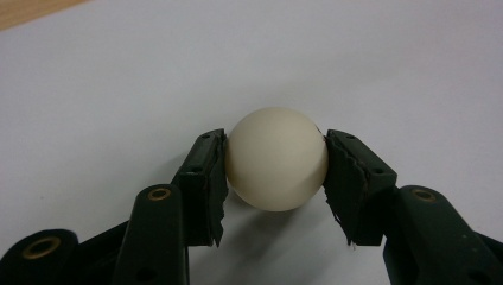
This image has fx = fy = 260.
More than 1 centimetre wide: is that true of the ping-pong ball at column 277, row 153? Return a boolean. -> True
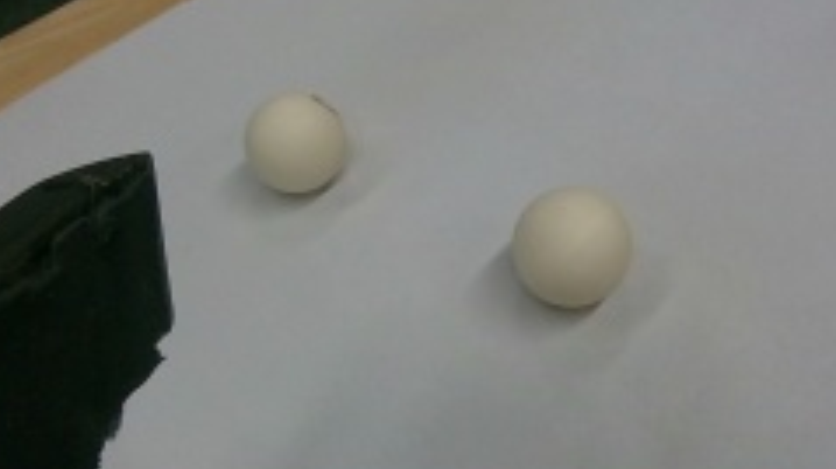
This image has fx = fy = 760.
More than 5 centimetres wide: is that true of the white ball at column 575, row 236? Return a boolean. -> False
